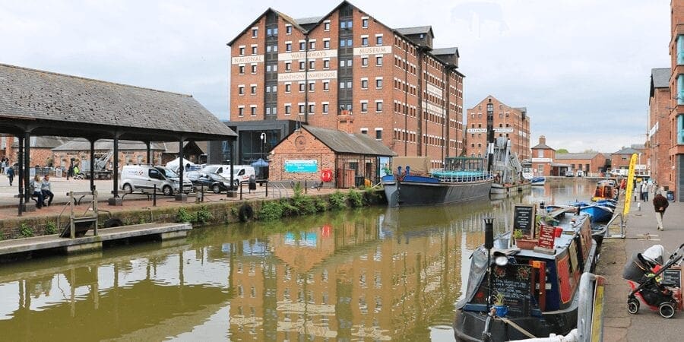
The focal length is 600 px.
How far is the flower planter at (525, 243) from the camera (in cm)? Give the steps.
Edge pixels: (515, 243), (536, 245)
True size ~ 32.2 cm
Size in the image = sqrt((536 - 515)**2 + (245 - 243)**2) = 21 px
Depth = focal length * true size / size in the image = 600 * 32.2 / 21 = 920.0 cm
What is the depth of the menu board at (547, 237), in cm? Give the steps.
Edge pixels: (546, 224), (546, 248)
True size ~ 36.9 cm
Size in the image = 248 - 224 = 24 px
Depth = focal length * true size / size in the image = 600 * 36.9 / 24 = 922.5 cm
